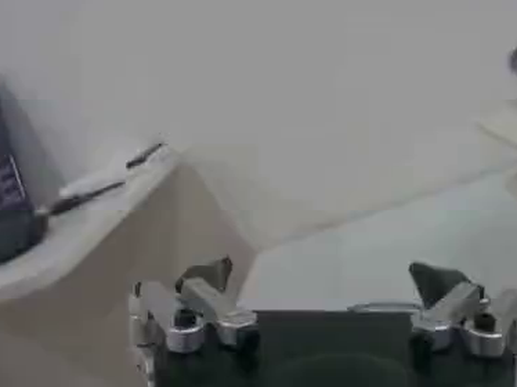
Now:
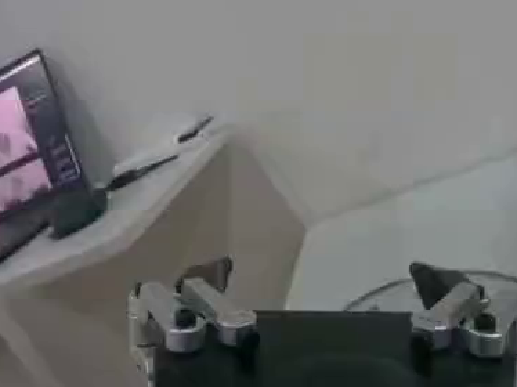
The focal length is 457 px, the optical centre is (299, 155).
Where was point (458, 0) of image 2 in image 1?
[400, 40]
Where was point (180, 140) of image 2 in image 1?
[128, 165]
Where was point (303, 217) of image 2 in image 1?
[251, 241]
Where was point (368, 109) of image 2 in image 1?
[315, 140]
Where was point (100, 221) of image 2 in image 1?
[40, 247]
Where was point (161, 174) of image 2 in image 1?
[105, 200]
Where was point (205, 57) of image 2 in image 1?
[157, 83]
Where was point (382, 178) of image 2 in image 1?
[328, 206]
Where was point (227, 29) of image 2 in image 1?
[179, 57]
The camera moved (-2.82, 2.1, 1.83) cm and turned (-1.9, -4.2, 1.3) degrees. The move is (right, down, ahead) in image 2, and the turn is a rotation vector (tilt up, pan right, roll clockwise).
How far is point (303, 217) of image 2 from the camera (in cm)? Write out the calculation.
In image 1: (251, 241)
Lens distortion: small
With the camera's turn undone = (251, 241) rotated by (1.9, 4.2, -1.3) degrees = (287, 226)
Disparity in x = 287 - 303 = -16 px
Pixels from centre = 287 - 299 = -12 px
Depth = (focal length × move right - pixels from centre × move ahead) / disparity = (457 × (-2.82) - (-12) × 1.83) / (-16) = (-1288.74 - (-21.96)) / (-16) = -1266.78 / (-16) = 79.2 cm
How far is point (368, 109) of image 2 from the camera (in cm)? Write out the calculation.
In image 1: (315, 140)
Lens distortion: small
With the camera's turn undone = (315, 140) rotated by (1.9, 4.2, -1.3) degrees = (348, 124)
Disparity in x = 348 - 368 = -20 px
Pixels from centre = 348 - 299 = 49 px
Depth = (focal length × move right - pixels from centre × move ahead) / disparity = (457 × (-2.82) - 49 × 1.83) / (-20) = (-1288.74 - 89.67) / (-20) = -1378.41 / (-20) = 68.9 cm
